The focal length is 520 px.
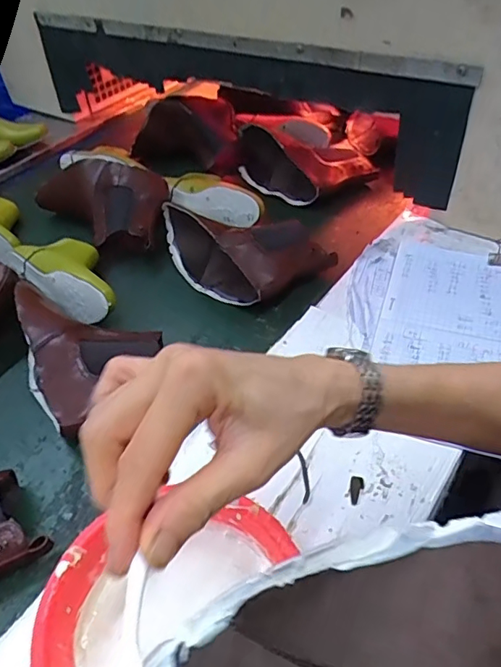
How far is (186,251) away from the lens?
2.774 ft

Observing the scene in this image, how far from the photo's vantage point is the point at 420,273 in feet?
2.320

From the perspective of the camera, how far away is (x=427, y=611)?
231 mm

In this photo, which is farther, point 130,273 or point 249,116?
point 249,116

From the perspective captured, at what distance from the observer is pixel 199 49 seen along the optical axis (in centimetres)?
88.1

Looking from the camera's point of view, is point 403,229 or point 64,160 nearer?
point 403,229

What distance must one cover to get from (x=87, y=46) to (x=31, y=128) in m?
0.211

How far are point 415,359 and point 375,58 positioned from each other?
1.403 ft

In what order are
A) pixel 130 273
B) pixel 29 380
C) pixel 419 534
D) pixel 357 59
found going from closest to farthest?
pixel 419 534 < pixel 29 380 < pixel 357 59 < pixel 130 273

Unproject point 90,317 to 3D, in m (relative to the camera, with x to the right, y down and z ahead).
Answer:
(-0.220, -0.021, 0.714)

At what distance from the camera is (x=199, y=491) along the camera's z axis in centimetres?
23.1

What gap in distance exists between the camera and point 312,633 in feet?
0.752

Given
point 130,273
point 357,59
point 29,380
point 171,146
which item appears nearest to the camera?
point 29,380

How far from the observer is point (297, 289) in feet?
2.452

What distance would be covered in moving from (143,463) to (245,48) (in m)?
0.785

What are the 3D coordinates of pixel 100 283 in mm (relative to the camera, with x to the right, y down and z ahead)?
(-201, -67, 693)

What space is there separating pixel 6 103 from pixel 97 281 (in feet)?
3.006

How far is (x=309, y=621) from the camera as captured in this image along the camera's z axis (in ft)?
0.763

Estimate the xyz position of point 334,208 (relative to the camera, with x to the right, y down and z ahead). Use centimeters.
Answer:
(14.7, -21.8, 90.7)

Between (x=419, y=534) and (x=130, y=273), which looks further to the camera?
(x=130, y=273)

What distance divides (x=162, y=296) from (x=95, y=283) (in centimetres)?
11.9

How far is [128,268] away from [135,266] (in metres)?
0.012

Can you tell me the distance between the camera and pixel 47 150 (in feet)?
3.731
